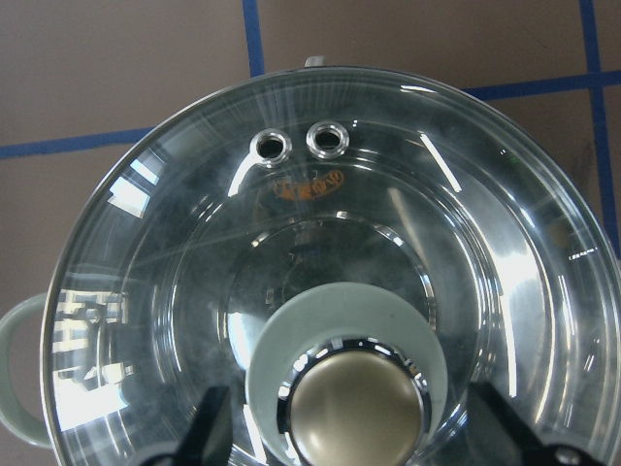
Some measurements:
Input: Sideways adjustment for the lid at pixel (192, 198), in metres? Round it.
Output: Something like 0.07 meters to the left.
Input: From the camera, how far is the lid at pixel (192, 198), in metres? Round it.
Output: The lid at pixel (192, 198) sits about 0.21 meters away.
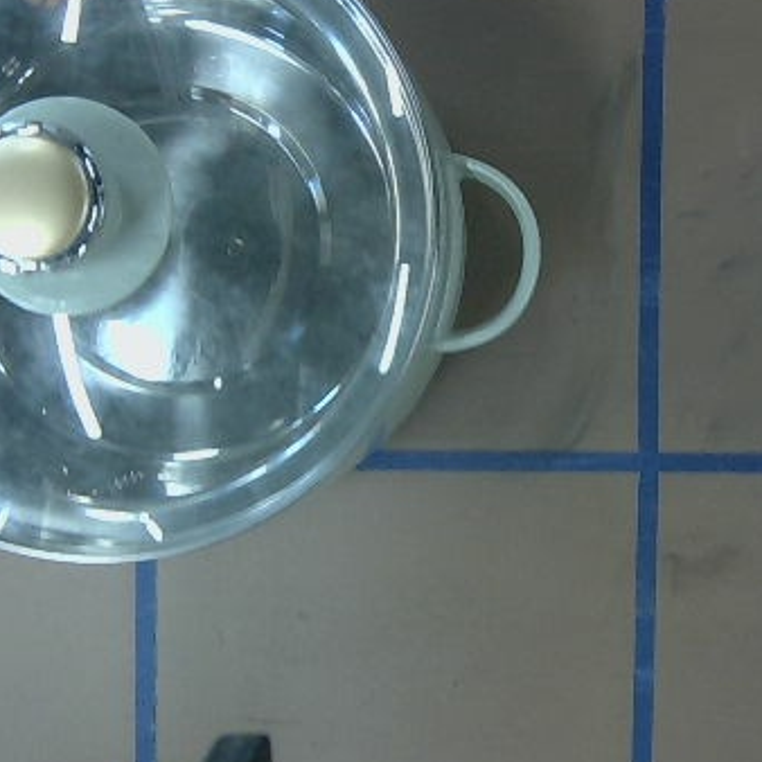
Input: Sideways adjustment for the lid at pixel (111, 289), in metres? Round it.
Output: Something like 0.14 meters to the left.
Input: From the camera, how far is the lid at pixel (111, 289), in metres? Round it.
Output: The lid at pixel (111, 289) sits about 0.33 meters away.
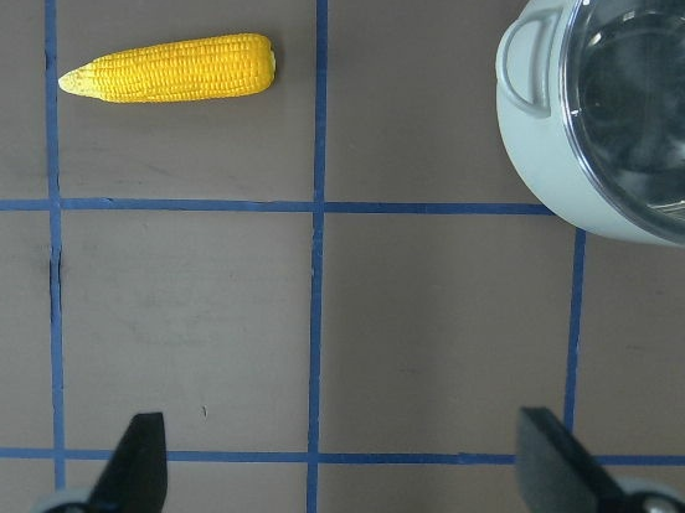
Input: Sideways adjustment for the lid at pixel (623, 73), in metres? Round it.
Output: Something like 0.26 meters to the right.
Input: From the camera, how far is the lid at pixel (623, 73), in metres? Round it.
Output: The lid at pixel (623, 73) sits about 0.47 meters away.
